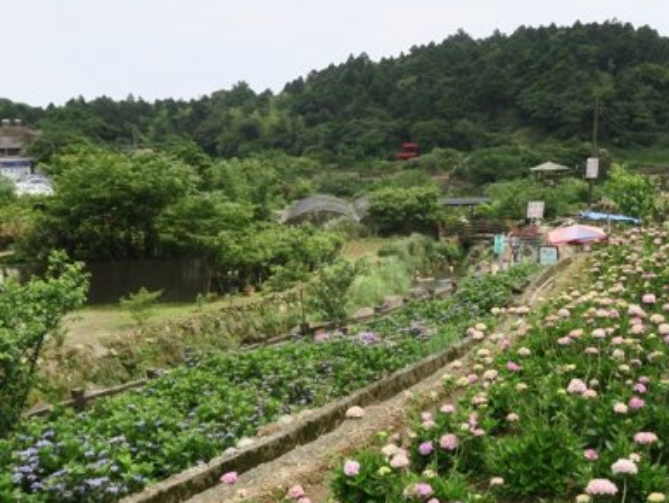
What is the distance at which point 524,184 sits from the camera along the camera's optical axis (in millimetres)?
42785

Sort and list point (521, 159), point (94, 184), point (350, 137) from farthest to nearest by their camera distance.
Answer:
point (350, 137)
point (521, 159)
point (94, 184)

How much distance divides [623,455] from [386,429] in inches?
72.0

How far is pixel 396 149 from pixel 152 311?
60.7m

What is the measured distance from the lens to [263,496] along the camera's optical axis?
4.10 metres

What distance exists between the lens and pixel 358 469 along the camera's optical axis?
3734 millimetres

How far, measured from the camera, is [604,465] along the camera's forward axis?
3.50m

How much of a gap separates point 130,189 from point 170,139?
54.4 meters

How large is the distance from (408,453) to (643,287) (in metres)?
4.85

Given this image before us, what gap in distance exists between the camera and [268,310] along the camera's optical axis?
15200mm

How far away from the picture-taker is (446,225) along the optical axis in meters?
32.7

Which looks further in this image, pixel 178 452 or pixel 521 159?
pixel 521 159

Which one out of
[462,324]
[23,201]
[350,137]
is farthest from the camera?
[350,137]

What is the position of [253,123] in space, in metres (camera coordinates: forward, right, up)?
(80.62, -9.00, 14.39)

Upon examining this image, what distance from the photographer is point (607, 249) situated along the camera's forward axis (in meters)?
11.9

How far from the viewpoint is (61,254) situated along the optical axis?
956cm

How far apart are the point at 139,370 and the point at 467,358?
7.01m

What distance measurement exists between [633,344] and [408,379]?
229cm

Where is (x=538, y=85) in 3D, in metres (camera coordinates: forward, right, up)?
(71.65, 21.30, 17.33)

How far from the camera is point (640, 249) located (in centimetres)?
1075

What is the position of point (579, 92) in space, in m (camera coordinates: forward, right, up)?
(67.52, 24.29, 15.76)

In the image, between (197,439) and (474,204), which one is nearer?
(197,439)
